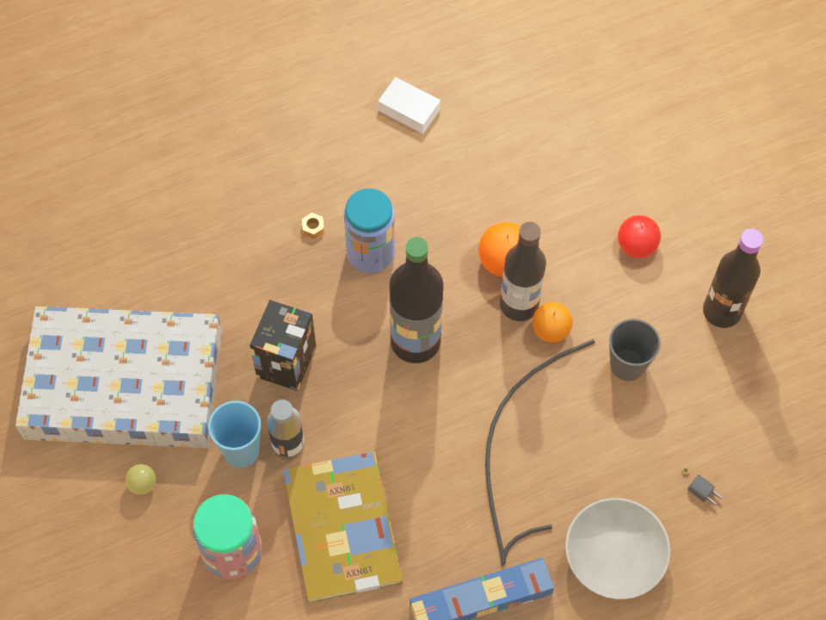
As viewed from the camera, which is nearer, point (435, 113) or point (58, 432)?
point (58, 432)

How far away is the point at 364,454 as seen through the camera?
2310 millimetres

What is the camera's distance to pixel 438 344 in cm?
237.4

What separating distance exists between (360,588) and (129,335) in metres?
0.504

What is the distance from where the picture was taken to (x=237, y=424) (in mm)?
2303

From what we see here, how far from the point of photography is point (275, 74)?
260.9 cm

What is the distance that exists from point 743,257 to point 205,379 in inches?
30.97

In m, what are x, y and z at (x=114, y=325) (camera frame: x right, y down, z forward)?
(-0.438, 0.023, 2.352)

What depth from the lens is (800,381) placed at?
7.804ft

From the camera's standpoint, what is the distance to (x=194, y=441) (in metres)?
2.306

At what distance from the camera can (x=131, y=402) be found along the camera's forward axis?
230.0cm

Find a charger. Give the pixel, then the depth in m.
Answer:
(702,489), 2.285 m

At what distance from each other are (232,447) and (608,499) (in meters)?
0.546

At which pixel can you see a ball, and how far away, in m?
(140, 479), 2.265 m

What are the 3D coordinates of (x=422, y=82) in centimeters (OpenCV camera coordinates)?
(1.5, -37.0, 260.3)

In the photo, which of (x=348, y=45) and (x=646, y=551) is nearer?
(x=646, y=551)

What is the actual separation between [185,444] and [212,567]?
202mm

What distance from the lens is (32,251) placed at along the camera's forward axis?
2.467 metres

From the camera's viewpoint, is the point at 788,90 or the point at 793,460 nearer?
the point at 793,460
